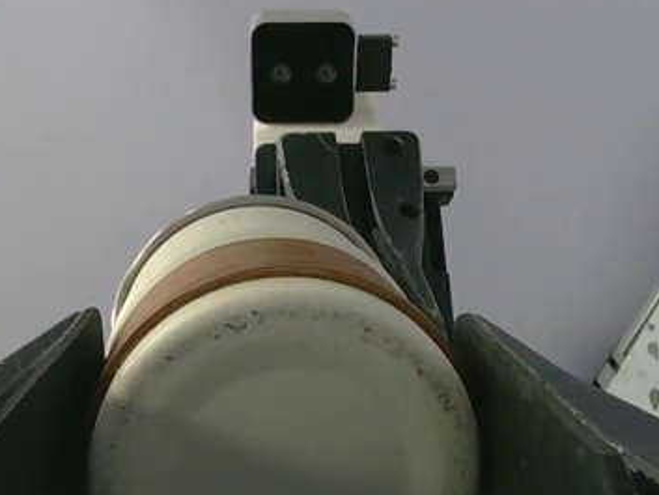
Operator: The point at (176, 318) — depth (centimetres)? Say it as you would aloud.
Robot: eleven centimetres
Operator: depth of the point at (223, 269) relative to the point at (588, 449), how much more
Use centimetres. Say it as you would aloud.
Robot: three centimetres
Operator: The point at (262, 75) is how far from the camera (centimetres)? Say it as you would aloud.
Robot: twenty-nine centimetres
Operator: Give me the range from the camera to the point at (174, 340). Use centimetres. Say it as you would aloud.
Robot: eleven centimetres
